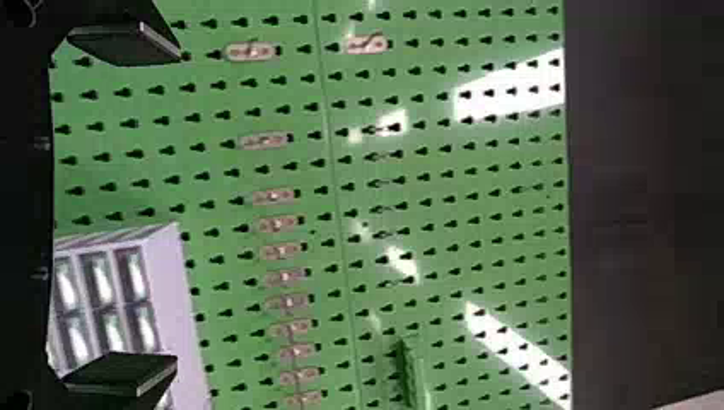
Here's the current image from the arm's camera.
Prompt: Which is further off, the surface at x=122, y=296 or the surface at x=607, y=332?
Response: surface at x=607, y=332

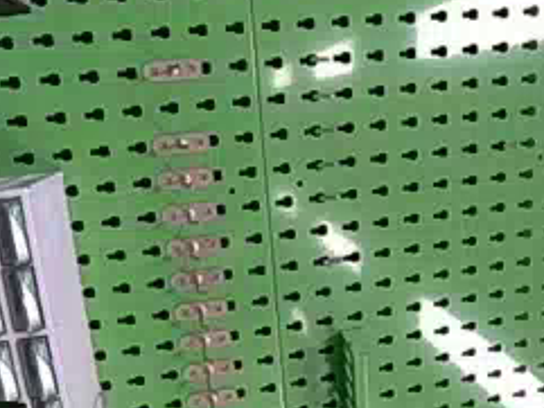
Prompt: Which is further off, the surface at x=407, y=154 or the surface at x=28, y=199?
Response: surface at x=407, y=154

